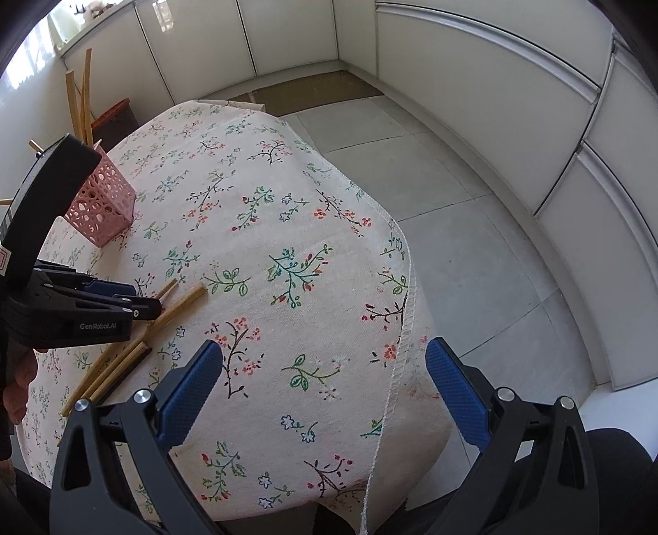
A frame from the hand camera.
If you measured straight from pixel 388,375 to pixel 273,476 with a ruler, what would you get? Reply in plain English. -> I'd say 9.8 centimetres.
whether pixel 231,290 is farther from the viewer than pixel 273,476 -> yes
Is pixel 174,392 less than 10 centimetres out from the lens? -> yes
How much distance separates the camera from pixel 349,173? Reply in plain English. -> That's 59.9 centimetres.
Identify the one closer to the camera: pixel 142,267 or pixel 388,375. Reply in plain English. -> Pixel 388,375, I think.
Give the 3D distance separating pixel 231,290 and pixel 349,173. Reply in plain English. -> Roughly 50.9 centimetres.
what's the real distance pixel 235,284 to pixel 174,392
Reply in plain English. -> My estimate is 12.1 centimetres.
